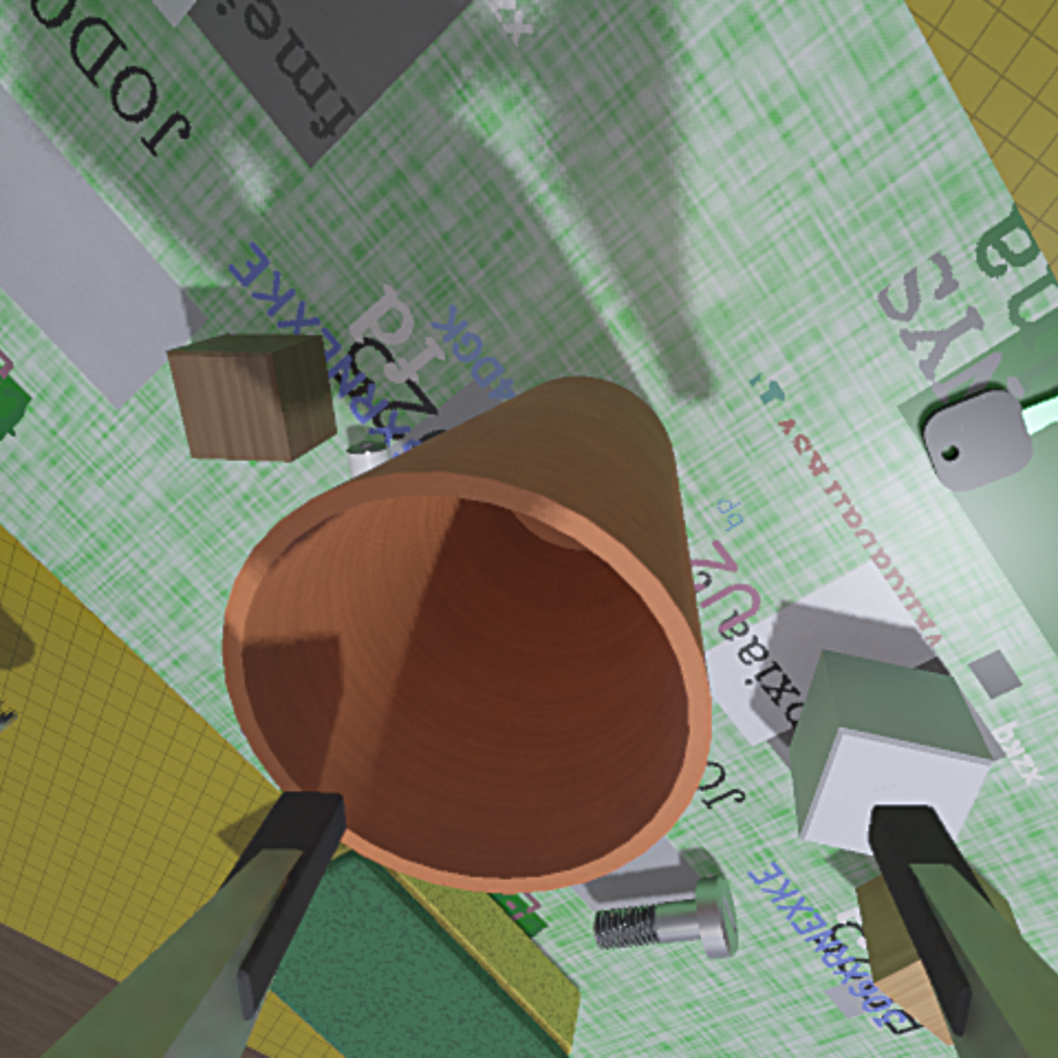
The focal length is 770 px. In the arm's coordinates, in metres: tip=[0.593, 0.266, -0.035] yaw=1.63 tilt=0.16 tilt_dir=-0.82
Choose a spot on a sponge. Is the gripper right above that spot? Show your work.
Sponge: pixel (422, 970)
Spot straight below the gripper: (631, 681)
Offset right in the picture ≈ -0.066 m
Offset up in the picture ≈ -0.140 m
Picture right, in the arm's axes = (cos(yaw), sin(yaw)) = (cos(1.63), sin(1.63)) = (-0.059, 0.998)
Picture up, in the arm's axes = (-sin(yaw), cos(yaw)) = (-0.998, -0.059)
Move = offset right × picture right + offset up × picture up = -0.066 × (-0.059, 0.998) + (-0.140) × (-0.998, -0.059) = (0.144, -0.058) m
New position = tip + move = (0.593, 0.266) + (0.144, -0.058) = (0.737, 0.208) m
Distance to move = √(0.144² + (-0.058)²) = 0.155 m
Lined up (within 0.02 m)? 0.155 ≥ 0.02, so no
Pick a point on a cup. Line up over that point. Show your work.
Cup: pixel (486, 646)
Spot straight below the gripper: (631, 681)
Offset right in the picture ≈ -0.033 m
Offset up in the picture ≈ -0.004 m
Picture right, in the arm's axes = (cos(yaw), sin(yaw)) = (cos(1.63), sin(1.63)) = (-0.059, 0.998)
Picture up, in the arm's axes = (-sin(yaw), cos(yaw)) = (-0.998, -0.059)
Move = offset right × picture right + offset up × picture up = -0.033 × (-0.059, 0.998) + (-0.004) × (-0.998, -0.059) = (0.006, -0.033) m
New position = tip + move = (0.593, 0.266) + (0.006, -0.033) = (0.599, 0.233) m
Distance to move = √(0.006² + (-0.033)²) = 0.034 m
Lined up to begin with (within 0.02 m)? 0.034 ≥ 0.02, so no
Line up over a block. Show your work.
Block: pixel (882, 748)
Spot straight below the gripper: (631, 681)
Offset right in the picture ≈ 0.055 m
Offset up in the picture ≈ -0.032 m
Picture right, in the arm's axes = (cos(yaw), sin(yaw)) = (cos(1.63), sin(1.63)) = (-0.059, 0.998)
Picture up, in the arm's axes = (-sin(yaw), cos(yaw)) = (-0.998, -0.059)
Move = offset right × picture right + offset up × picture up = 0.055 × (-0.059, 0.998) + (-0.032) × (-0.998, -0.059) = (0.029, 0.057) m
New position = tip + move = (0.593, 0.266) + (0.029, 0.057) = (0.622, 0.323) m
Distance to move = √(0.029² + 0.057²) = 0.064 m
Lined up to begin with (within 0.02 m)? 0.064 ≥ 0.02, so no
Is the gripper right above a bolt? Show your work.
Bolt: pixel (675, 922)
Spot straight below the gripper: (631, 681)
Offset right in the picture ≈ 0.011 m
Offset up in the picture ≈ -0.122 m
Picture right, in the arm's axes = (cos(yaw), sin(yaw)) = (cos(1.63), sin(1.63)) = (-0.059, 0.998)
Picture up, in the arm's axes = (-sin(yaw), cos(yaw)) = (-0.998, -0.059)
Move = offset right × picture right + offset up × picture up = 0.011 × (-0.059, 0.998) + (-0.122) × (-0.998, -0.059) = (0.121, 0.018) m
New position = tip + move = (0.593, 0.266) + (0.121, 0.018) = (0.714, 0.284) m
Distance to move = √(0.121² + 0.018²) = 0.122 m
Lined up (within 0.02 m)? 0.122 ≥ 0.02, so no
